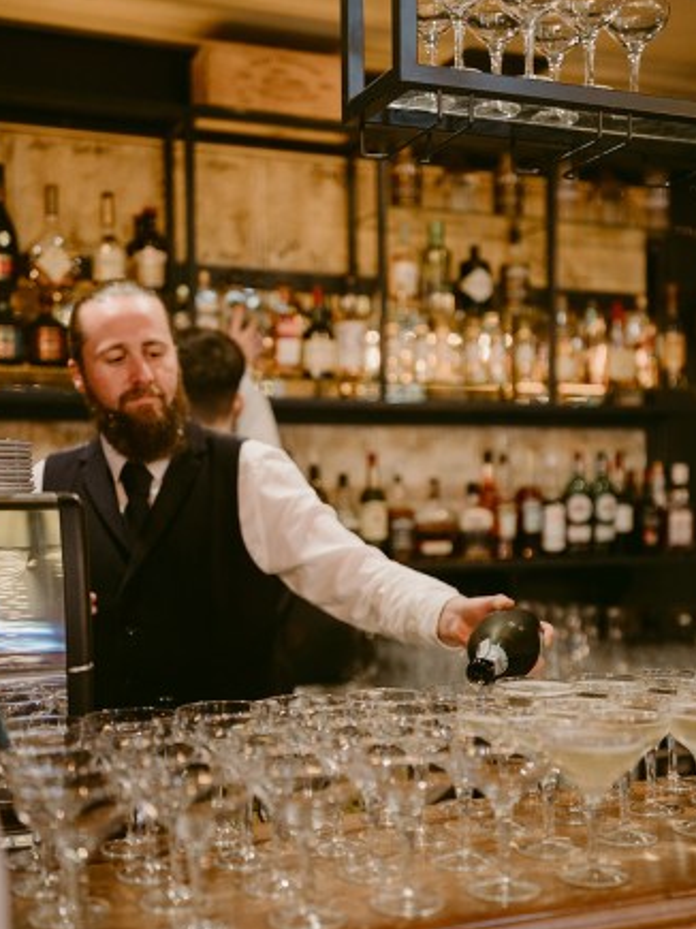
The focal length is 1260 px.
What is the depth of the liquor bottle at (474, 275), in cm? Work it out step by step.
Endpoints: (477, 246), (468, 312)
Actual size ≈ 24.9 cm
Size in pixels = √((477 − 468)² + (312 − 246)²) = 67 px
Depth = focal length × actual size ÷ size in pixels = 1260 × 24.9 ÷ 67 = 468.3 cm
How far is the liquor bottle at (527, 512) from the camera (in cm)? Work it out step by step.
Endpoints: (529, 479), (529, 558)
Actual size ≈ 29.8 cm
Size in pixels = 558 − 479 = 79 px
Depth = focal length × actual size ÷ size in pixels = 1260 × 29.8 ÷ 79 = 475.3 cm
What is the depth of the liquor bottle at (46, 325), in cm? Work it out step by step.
Endpoints: (49, 293), (48, 367)
Actual size ≈ 23.6 cm
Size in pixels = √((49 − 48)² + (367 − 293)²) = 74 px
Depth = focal length × actual size ÷ size in pixels = 1260 × 23.6 ÷ 74 = 401.8 cm
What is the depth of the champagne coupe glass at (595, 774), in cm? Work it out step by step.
Endpoints: (596, 709), (611, 886)
Actual size ≈ 23.2 cm
Size in pixels = √((611 − 596)² + (886 − 709)²) = 178 px
Depth = focal length × actual size ÷ size in pixels = 1260 × 23.2 ÷ 178 = 164.2 cm
